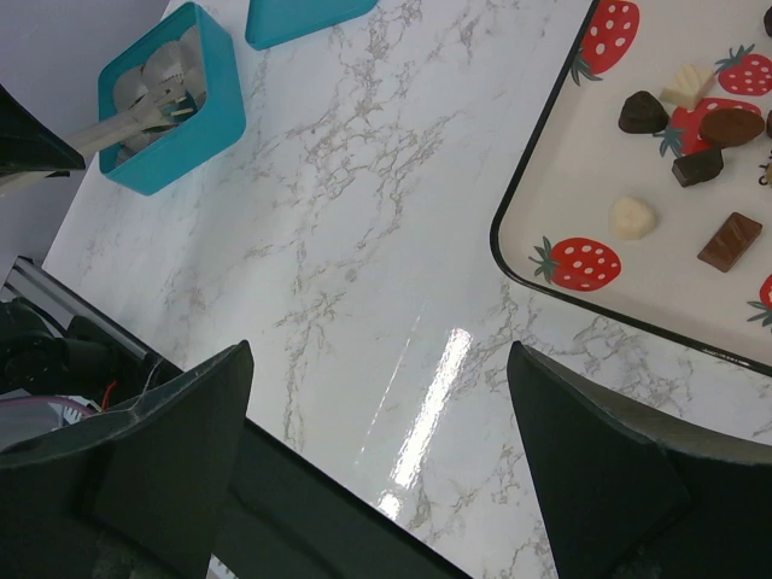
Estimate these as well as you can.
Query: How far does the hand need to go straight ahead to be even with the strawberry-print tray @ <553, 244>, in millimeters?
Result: 183 mm
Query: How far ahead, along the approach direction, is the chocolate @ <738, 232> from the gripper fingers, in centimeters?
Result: 14.2 cm
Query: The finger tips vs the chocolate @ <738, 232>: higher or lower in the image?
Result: lower
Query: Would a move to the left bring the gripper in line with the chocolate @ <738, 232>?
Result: no
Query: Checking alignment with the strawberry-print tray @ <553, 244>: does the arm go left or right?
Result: right
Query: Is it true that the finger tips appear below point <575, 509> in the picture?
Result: no
